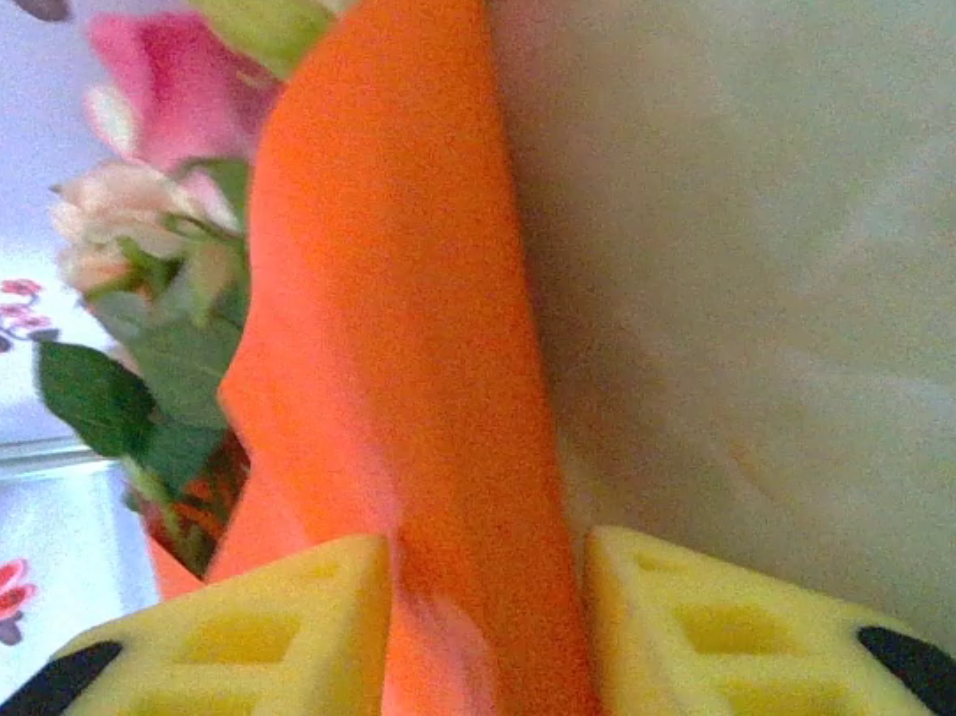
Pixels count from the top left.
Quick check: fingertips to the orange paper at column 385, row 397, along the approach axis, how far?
9 mm.
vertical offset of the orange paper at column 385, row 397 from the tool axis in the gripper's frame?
Up: 20 mm.
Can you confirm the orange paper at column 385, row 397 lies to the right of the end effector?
Nope.
